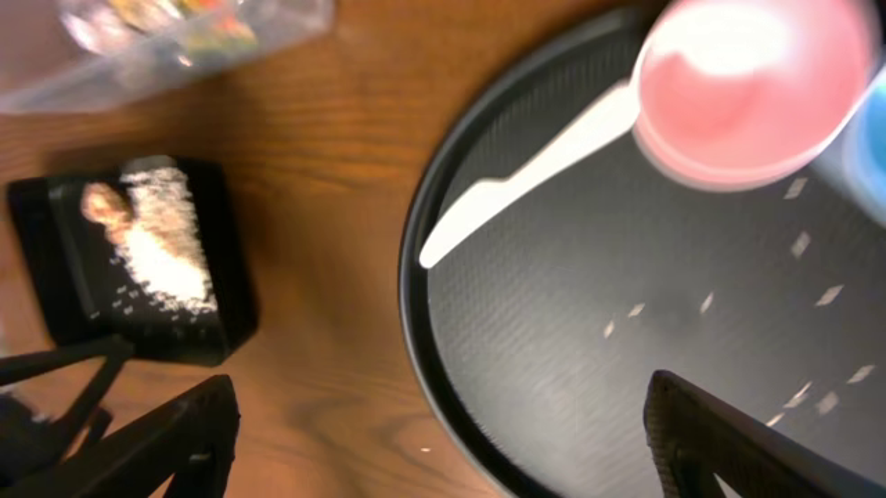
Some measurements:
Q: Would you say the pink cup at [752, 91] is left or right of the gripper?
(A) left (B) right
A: B
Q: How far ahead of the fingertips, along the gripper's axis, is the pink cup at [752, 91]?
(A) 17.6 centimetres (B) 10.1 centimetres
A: A
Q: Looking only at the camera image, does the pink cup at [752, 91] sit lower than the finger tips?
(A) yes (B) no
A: B
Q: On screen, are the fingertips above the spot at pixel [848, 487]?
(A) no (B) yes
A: B
